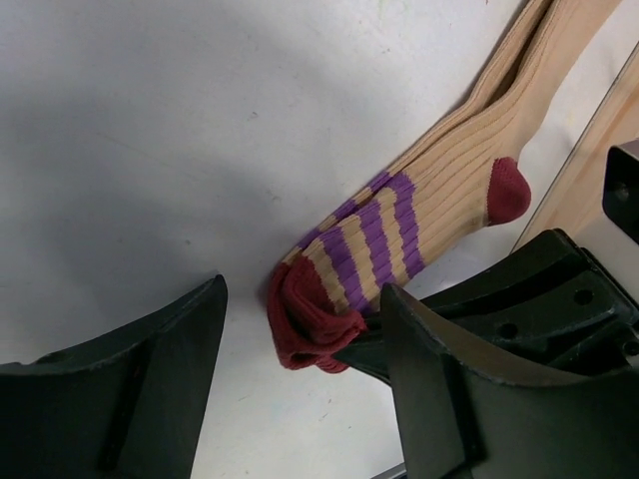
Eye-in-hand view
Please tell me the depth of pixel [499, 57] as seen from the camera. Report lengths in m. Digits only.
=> 0.193
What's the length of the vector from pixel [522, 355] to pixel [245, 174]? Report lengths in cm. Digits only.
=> 14.2
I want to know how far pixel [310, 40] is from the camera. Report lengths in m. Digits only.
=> 0.126
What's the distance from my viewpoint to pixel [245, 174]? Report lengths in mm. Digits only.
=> 134
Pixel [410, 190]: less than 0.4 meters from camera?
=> Yes.
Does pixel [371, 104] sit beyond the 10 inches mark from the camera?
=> No.
